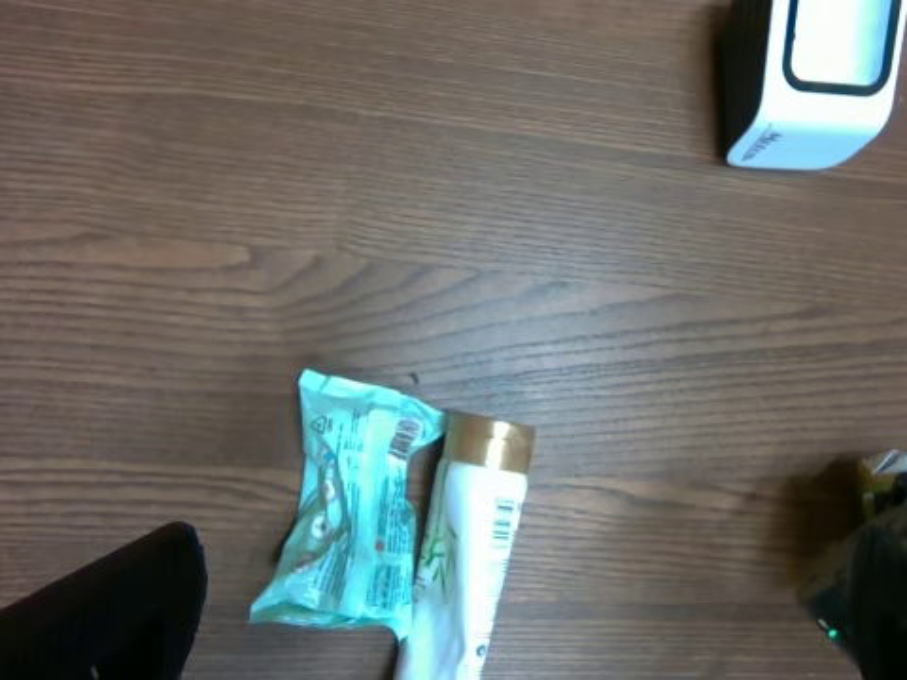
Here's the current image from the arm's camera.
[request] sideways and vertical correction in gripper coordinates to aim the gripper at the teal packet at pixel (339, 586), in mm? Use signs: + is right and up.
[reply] -88, -171
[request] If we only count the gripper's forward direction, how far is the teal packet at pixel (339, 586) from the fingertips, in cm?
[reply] 14.8
